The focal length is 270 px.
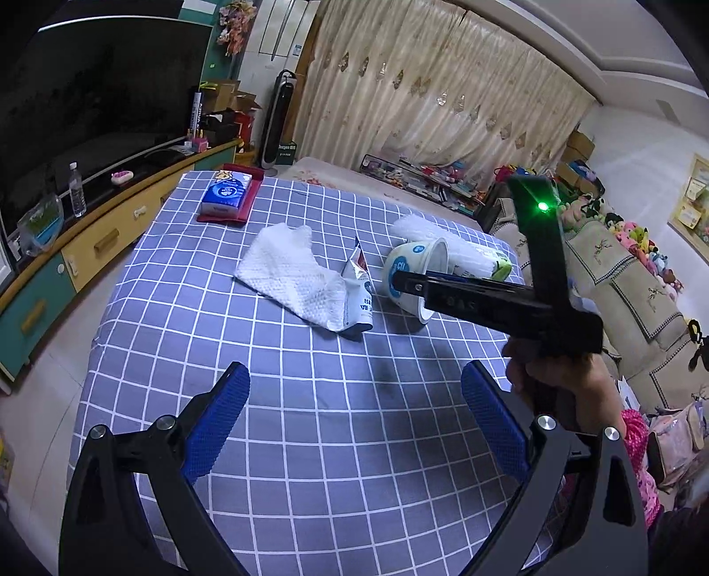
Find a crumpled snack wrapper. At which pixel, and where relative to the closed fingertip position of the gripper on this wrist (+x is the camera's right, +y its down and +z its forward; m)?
[358, 295], offset (0.006, -0.032, 0.134)

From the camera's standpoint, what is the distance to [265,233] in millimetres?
297

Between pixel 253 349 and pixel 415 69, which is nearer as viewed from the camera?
pixel 253 349

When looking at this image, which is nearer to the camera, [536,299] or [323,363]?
[536,299]

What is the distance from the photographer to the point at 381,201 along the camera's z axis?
1.470 feet

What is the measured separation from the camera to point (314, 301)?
25.5cm

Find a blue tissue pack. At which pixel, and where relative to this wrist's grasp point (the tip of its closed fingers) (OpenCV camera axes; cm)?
[226, 191], offset (-16.5, -16.8, 18.3)

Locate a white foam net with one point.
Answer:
[426, 233]

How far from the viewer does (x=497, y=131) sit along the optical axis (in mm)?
2162

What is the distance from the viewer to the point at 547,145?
2.07 meters

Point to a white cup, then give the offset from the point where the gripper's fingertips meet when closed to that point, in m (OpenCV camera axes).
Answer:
(408, 258), offset (0.055, -0.068, 0.132)

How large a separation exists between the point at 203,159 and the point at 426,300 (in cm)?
174.2

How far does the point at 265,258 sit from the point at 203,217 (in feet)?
0.42

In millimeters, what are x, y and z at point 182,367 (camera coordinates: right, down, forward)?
(-131, 58, 175)

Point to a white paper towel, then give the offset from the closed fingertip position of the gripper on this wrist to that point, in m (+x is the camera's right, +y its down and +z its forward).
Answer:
(288, 270), offset (-0.064, -0.056, 0.140)

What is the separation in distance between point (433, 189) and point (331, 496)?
2.62m

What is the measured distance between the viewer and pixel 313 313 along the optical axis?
25.0 cm

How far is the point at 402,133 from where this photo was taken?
2425 millimetres

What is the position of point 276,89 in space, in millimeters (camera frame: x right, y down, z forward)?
(-610, -1630, 1682)

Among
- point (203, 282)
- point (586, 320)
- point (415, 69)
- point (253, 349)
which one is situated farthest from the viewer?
point (415, 69)

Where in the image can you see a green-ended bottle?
(496, 266)

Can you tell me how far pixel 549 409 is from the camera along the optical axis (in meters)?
0.14

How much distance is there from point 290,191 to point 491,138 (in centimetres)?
279.1
